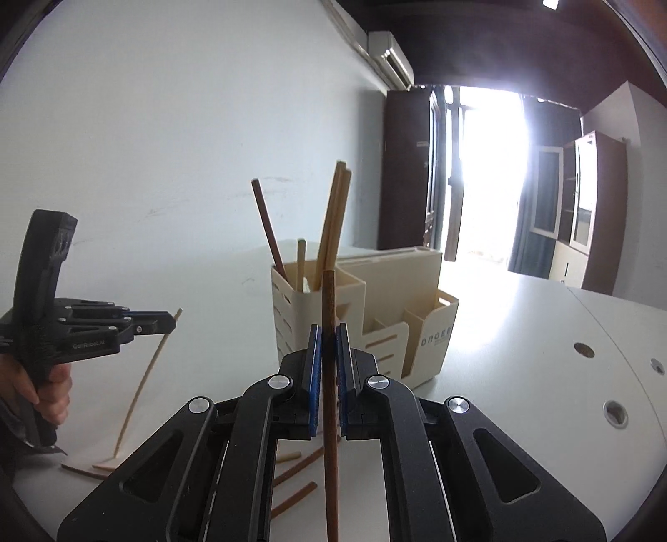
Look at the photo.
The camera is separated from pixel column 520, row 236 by 241 cm.
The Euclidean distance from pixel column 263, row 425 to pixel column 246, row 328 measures 42 cm.
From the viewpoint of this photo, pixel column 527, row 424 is 21 cm away.
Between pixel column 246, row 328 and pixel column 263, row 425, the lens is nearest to pixel column 263, row 425.
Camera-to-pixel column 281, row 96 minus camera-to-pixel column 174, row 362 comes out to 60 cm.
